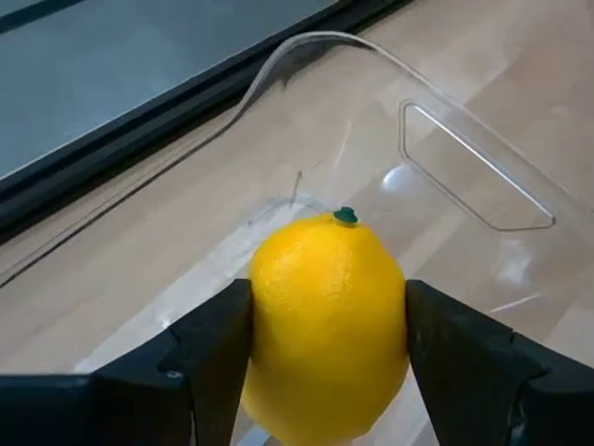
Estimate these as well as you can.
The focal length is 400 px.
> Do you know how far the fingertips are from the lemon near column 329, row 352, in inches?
Roughly 0.8 inches.
